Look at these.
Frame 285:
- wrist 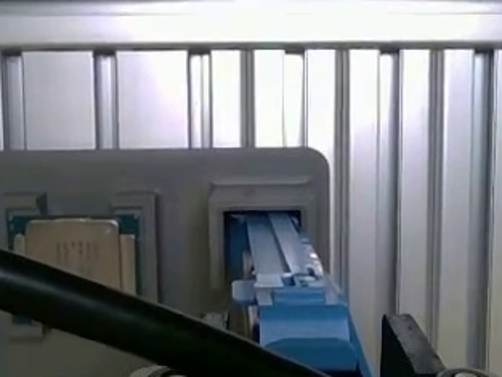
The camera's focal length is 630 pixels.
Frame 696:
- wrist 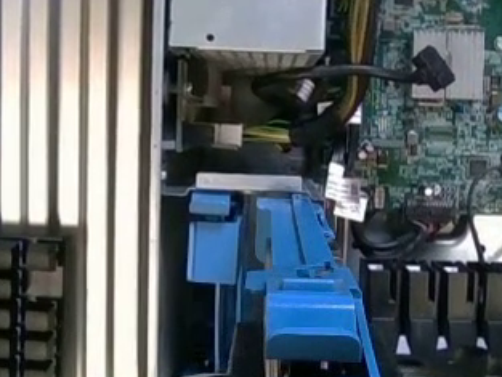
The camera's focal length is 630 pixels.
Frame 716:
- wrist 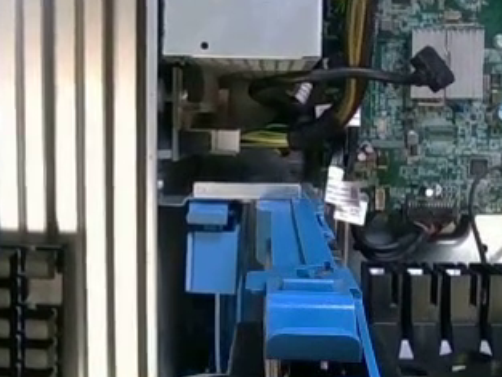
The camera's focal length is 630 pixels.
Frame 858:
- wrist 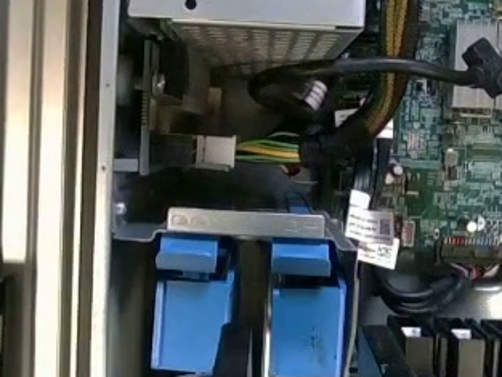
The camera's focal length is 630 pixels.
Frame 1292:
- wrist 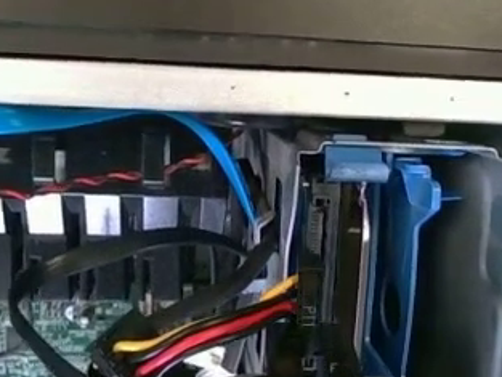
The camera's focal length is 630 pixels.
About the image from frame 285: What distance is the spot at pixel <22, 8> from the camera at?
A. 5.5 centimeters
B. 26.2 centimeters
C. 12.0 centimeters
B
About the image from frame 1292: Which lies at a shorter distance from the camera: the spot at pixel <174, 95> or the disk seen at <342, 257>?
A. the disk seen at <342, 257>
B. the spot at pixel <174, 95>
B
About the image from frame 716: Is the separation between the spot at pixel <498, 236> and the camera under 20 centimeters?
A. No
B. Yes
A
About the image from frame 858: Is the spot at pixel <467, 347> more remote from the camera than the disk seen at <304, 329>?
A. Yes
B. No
A
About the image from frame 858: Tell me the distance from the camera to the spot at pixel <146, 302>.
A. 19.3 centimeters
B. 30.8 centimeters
A
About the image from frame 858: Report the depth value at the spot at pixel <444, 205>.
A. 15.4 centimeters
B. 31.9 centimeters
B
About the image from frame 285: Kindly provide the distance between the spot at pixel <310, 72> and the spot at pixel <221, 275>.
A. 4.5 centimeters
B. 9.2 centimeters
B
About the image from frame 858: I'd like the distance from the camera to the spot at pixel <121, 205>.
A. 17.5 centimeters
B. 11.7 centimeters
A
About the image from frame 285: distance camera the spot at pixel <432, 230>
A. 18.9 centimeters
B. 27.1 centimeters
B
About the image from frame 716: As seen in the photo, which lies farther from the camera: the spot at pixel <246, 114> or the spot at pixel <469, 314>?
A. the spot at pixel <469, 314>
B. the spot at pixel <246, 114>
B
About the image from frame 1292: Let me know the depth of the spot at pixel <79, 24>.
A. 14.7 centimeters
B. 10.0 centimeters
A
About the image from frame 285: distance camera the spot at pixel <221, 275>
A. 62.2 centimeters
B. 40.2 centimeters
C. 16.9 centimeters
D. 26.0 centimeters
D
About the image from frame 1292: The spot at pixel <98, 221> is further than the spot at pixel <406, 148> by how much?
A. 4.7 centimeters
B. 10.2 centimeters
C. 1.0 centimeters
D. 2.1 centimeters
A
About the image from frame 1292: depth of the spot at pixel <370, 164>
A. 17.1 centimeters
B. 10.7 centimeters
A
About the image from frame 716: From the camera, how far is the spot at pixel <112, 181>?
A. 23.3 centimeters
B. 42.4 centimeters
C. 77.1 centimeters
B
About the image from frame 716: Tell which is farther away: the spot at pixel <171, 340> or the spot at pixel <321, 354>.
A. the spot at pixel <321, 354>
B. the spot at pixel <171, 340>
B
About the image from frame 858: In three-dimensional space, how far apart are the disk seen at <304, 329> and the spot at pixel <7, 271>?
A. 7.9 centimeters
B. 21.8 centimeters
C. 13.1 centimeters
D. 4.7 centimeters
B
